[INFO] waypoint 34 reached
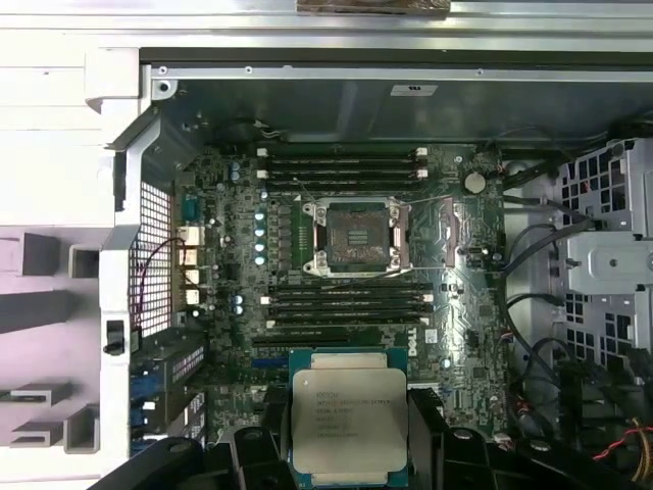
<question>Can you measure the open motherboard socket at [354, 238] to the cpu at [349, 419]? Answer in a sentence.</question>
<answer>The distance is about 0.249 meters.</answer>
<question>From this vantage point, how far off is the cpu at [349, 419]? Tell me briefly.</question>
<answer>Roughly 0.145 meters.</answer>
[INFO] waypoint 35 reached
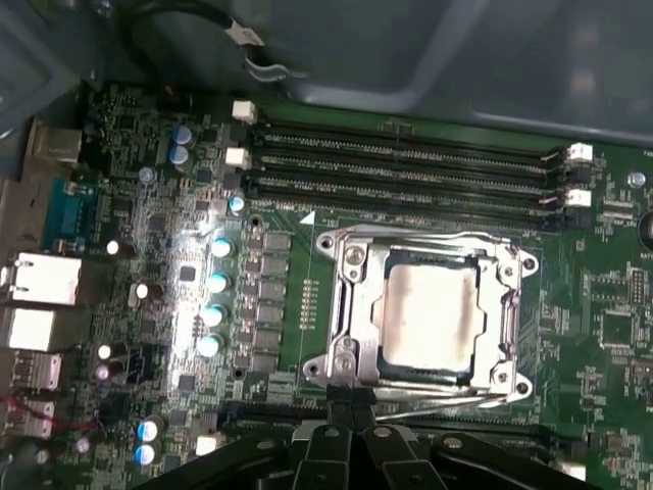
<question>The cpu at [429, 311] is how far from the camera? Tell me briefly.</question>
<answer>Close to 0.175 meters.</answer>
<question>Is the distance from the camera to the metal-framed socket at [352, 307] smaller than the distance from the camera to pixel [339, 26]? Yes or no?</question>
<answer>no</answer>
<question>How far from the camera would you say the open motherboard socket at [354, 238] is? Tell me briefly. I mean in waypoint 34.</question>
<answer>Somewhere near 0.382 meters.</answer>
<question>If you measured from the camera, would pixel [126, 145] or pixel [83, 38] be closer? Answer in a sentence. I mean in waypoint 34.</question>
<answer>That's pixel [126, 145].</answer>
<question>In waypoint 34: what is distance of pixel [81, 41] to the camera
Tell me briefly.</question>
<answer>Looks like 0.403 meters.</answer>
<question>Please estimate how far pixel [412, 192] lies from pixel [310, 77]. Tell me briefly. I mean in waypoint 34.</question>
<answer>roughly 0.182 meters</answer>
